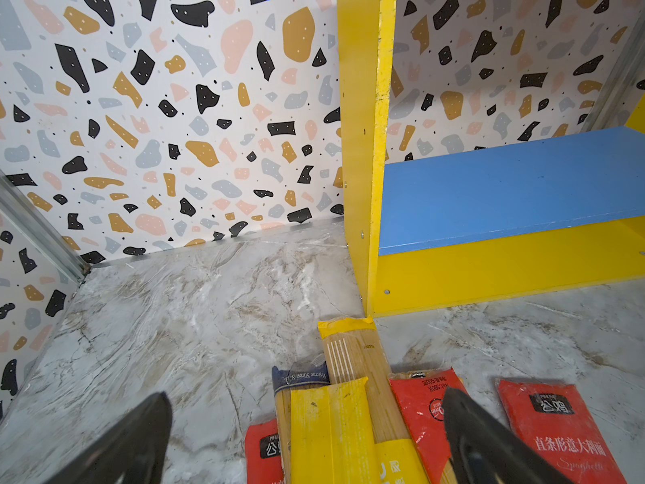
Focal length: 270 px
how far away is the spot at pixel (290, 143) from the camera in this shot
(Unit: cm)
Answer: Roughly 55.3 cm.
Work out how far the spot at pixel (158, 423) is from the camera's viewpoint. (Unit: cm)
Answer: About 8.0 cm from the camera.
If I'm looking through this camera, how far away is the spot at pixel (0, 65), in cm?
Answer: The camera is 39.1 cm from the spot at pixel (0, 65).
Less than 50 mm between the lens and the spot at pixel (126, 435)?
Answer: No
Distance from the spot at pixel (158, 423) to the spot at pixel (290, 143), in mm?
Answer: Somewhere around 529 mm.
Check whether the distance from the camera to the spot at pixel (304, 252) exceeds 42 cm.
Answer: Yes
